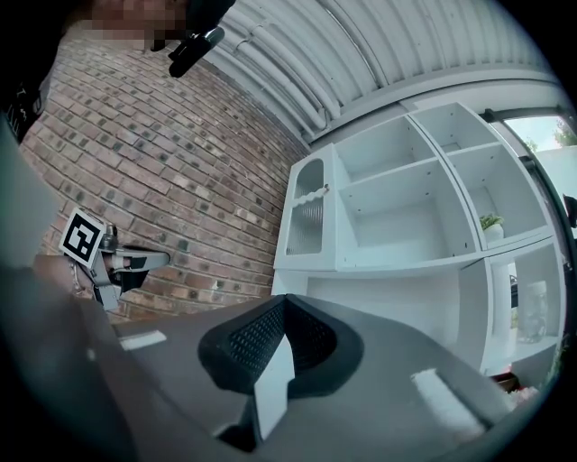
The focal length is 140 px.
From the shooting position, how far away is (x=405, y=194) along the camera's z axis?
0.446 metres

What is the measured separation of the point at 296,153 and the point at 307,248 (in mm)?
995

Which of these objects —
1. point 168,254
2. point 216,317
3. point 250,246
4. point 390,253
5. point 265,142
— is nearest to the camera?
point 216,317

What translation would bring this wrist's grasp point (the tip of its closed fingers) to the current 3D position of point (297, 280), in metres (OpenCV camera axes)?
(0.057, 0.212, 0.565)

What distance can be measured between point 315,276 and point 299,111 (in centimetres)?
135.0

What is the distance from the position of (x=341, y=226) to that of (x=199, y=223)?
562mm

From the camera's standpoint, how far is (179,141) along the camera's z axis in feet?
1.501

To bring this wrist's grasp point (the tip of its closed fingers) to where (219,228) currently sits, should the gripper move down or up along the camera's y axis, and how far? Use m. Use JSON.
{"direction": "up", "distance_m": 0.053}

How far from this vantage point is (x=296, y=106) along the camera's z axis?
3.177 ft

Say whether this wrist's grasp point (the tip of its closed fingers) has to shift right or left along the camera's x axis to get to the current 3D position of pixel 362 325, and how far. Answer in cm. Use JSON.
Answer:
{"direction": "right", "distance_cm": 4.8}

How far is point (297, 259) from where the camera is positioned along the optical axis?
516mm

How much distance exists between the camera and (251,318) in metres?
0.070

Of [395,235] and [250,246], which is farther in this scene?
[250,246]

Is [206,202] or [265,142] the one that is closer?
[206,202]

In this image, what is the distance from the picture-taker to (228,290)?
0.546 m

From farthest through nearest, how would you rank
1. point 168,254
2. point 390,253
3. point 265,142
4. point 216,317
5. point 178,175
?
point 265,142
point 390,253
point 178,175
point 168,254
point 216,317

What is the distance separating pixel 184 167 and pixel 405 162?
109.4 centimetres

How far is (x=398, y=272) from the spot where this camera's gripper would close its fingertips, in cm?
40.6

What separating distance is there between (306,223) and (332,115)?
3.448 ft

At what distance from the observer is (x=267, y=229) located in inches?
30.37

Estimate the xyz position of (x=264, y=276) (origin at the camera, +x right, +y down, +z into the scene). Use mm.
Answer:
(-122, 258, 702)

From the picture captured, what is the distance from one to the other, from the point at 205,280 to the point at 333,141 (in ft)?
5.029

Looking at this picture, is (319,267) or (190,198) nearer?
(319,267)

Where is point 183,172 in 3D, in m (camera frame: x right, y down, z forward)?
(-0.442, -0.238, 0.471)

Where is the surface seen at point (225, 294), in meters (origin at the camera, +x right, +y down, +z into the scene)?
(-0.270, 0.290, 0.533)

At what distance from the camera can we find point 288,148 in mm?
1070

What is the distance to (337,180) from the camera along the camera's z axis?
55.2cm
